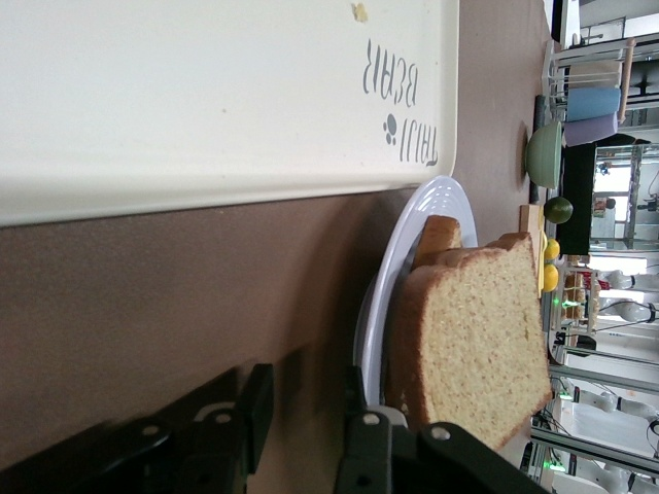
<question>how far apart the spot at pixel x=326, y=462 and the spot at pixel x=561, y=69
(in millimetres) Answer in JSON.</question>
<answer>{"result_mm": 1136}</answer>
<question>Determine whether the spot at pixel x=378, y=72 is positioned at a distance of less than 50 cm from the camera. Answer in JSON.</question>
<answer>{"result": true}</answer>
